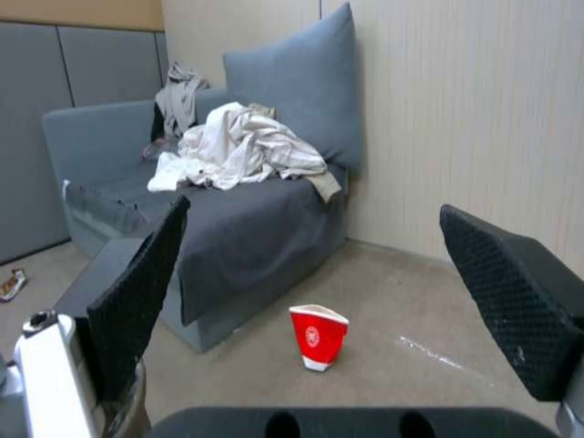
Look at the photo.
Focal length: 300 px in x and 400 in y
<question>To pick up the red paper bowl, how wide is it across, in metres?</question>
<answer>0.131</answer>
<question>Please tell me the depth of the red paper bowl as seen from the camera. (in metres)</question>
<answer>0.704</answer>
